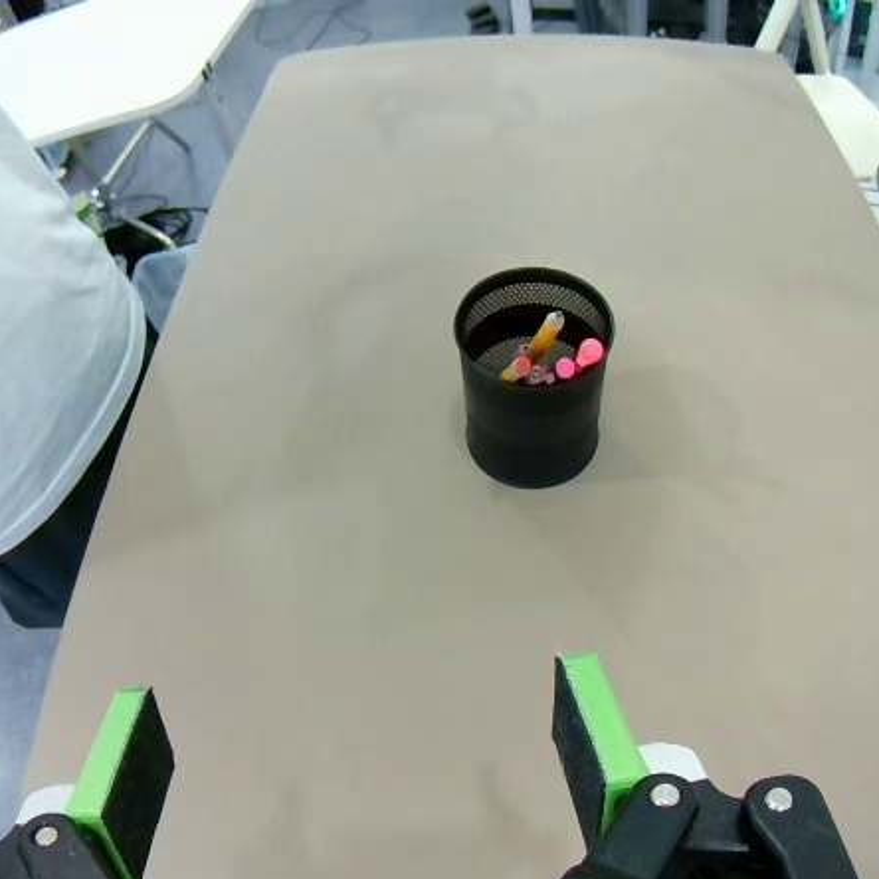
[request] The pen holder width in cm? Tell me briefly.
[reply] About 7.1 cm across.
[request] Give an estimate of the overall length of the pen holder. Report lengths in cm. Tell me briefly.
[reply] It comes to about 12.5 cm.
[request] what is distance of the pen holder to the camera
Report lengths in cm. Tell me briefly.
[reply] Roughly 37.0 cm.
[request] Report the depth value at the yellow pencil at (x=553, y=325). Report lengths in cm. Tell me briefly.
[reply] Estimated at 35.8 cm.
